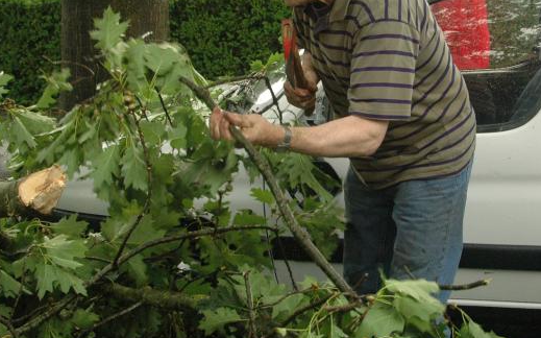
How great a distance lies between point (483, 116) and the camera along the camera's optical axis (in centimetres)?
390

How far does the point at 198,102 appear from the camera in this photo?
308cm

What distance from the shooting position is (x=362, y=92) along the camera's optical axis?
7.93 feet

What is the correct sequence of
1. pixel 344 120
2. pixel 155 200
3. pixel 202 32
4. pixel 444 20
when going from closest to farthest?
pixel 344 120, pixel 155 200, pixel 444 20, pixel 202 32

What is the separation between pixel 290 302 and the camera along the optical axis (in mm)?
2447

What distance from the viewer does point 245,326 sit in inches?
97.7

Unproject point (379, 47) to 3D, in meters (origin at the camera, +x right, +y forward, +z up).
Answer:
(0.29, 2.41, 0.32)

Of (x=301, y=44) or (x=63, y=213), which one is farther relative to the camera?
(x=63, y=213)

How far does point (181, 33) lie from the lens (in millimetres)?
10036

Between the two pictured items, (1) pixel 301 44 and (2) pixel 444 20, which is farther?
(2) pixel 444 20

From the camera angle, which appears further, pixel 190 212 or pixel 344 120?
pixel 190 212

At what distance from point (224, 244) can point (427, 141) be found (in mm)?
765

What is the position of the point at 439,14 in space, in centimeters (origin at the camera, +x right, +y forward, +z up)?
(75, 400, 68)

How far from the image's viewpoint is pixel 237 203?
4.05 meters

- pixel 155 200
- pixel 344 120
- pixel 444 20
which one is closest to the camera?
pixel 344 120

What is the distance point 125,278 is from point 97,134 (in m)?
0.64

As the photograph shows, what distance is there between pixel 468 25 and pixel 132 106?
2.00 meters

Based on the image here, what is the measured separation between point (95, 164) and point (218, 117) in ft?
1.31

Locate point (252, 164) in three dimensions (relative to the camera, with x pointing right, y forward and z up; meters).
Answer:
(-0.06, 3.01, 0.02)

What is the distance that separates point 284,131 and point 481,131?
1701 mm

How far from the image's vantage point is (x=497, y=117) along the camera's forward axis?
3.87 metres

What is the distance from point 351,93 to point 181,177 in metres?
0.76

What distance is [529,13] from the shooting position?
3.91 meters
